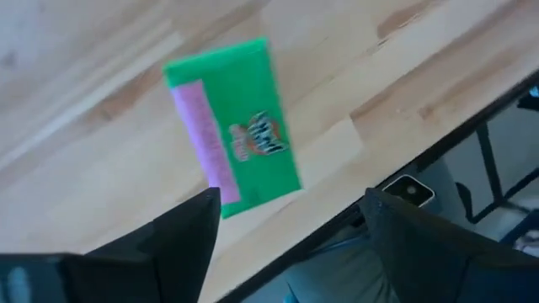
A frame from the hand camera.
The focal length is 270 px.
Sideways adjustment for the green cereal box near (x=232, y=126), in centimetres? 2.6 centimetres to the left
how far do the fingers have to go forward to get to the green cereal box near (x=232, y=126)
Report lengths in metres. 0.011 metres
